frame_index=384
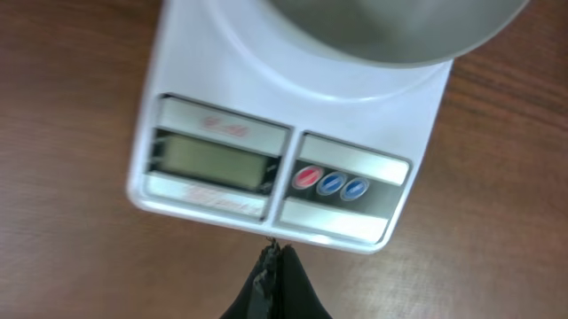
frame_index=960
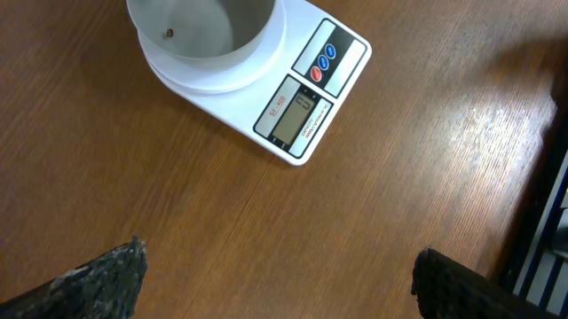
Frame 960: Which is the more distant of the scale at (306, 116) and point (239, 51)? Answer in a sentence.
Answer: Comparing the scale at (306, 116) with point (239, 51), the object at greater depth is the scale at (306, 116).
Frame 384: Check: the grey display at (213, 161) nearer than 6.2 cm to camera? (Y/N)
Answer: N
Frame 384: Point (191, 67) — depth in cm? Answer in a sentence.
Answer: Point (191, 67) lies at roughly 14.0 cm from the camera.
